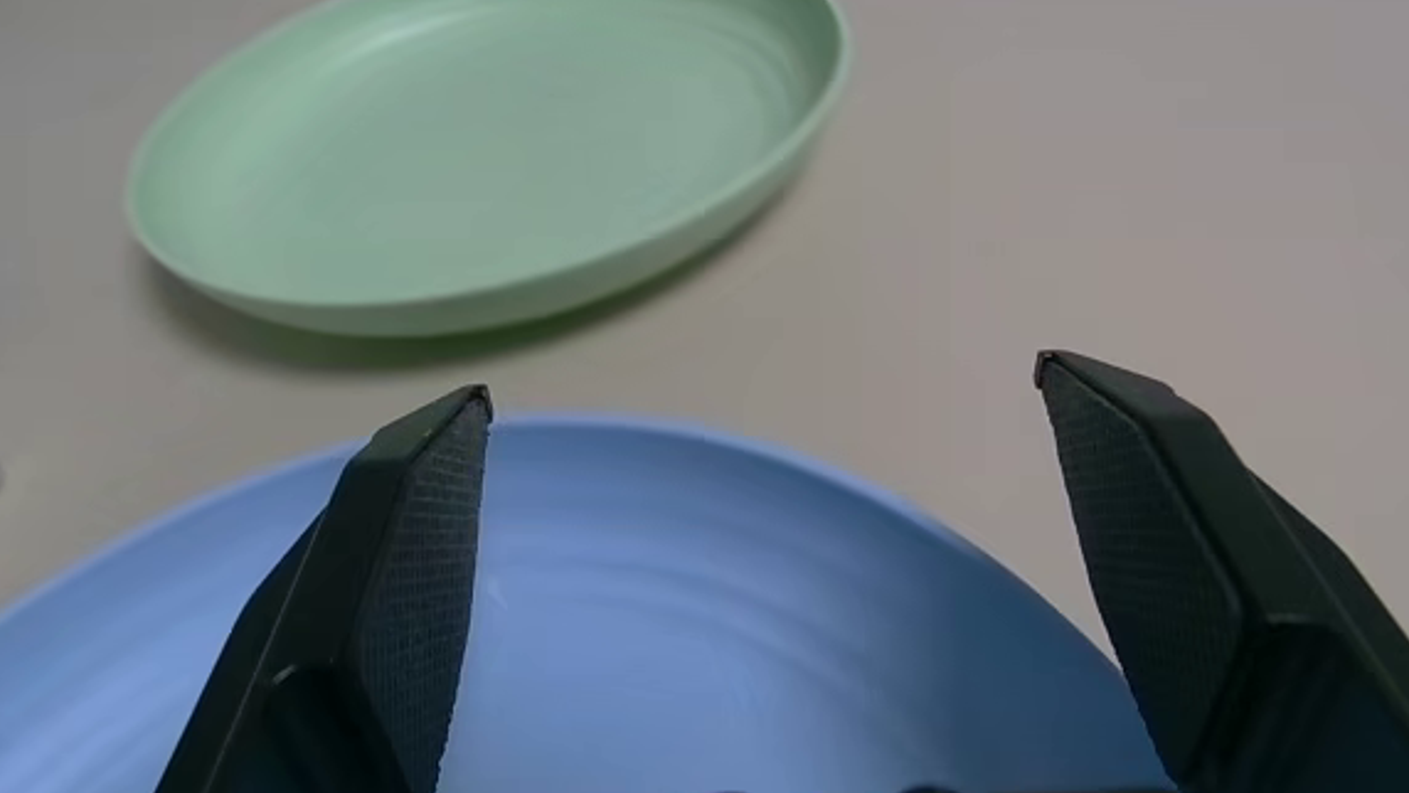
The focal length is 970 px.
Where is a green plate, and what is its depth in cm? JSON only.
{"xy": [484, 141], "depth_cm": 25.4}
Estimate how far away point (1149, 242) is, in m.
0.194
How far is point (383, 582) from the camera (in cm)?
8.7
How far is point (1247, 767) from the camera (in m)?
0.083
